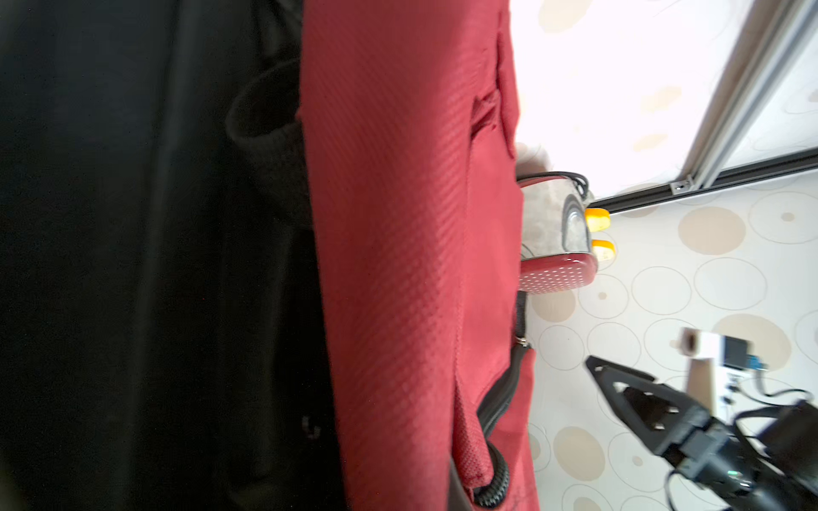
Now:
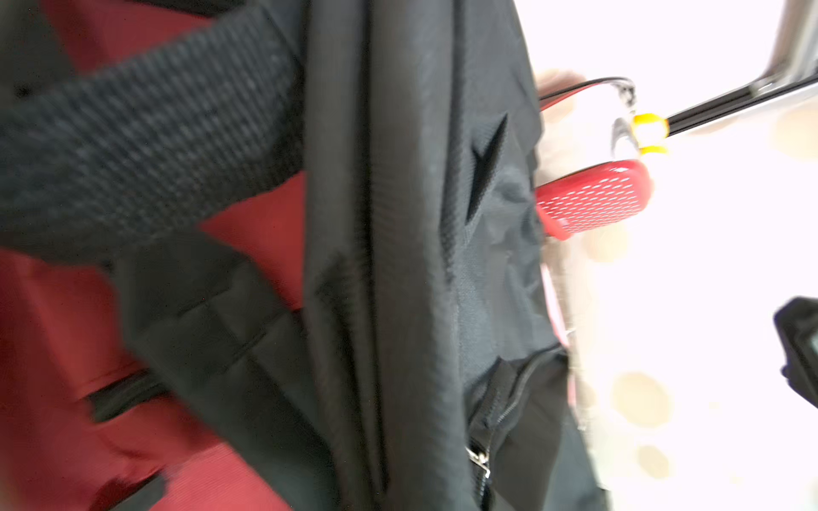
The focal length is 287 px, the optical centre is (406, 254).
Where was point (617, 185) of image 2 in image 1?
[571, 272]
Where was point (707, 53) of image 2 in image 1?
[641, 158]
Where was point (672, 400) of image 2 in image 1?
[603, 455]
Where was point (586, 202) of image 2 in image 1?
[543, 278]
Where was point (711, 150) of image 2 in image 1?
[638, 233]
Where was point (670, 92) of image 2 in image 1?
[610, 181]
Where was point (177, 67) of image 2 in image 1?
moved
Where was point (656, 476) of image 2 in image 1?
out of view
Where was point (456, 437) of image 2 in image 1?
moved
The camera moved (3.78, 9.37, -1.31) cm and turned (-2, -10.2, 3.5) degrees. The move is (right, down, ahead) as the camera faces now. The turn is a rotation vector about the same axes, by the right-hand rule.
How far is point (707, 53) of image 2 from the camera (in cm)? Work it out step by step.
In image 1: (641, 158)
Lens distortion: small, but non-square pixels can throw off triangulation
Estimated depth: about 49.4 cm
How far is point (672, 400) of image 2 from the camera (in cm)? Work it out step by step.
In image 1: (603, 455)
Lens distortion: small, but non-square pixels can throw off triangulation
Estimated depth: about 58.4 cm
